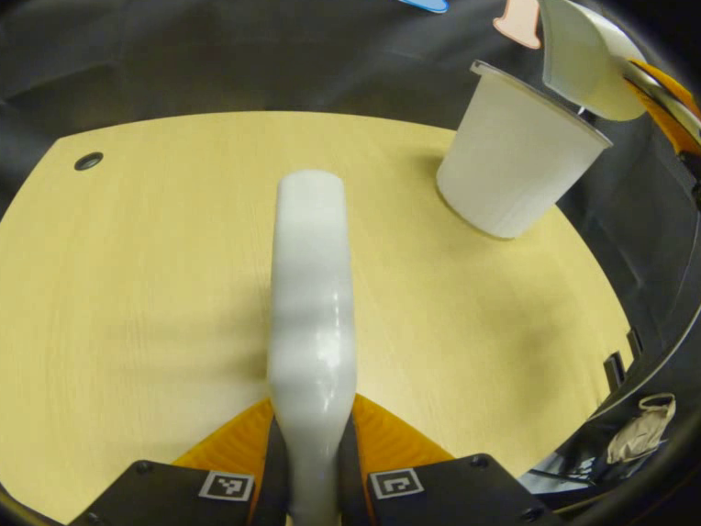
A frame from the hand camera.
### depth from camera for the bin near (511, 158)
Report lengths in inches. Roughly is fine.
11 in.

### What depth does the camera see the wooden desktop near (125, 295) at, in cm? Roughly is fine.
22 cm.

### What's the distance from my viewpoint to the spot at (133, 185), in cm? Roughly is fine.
30 cm.

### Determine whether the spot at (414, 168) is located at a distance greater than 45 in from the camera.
No.

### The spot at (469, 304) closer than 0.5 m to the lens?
Yes.

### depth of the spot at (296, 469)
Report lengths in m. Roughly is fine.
0.09 m.

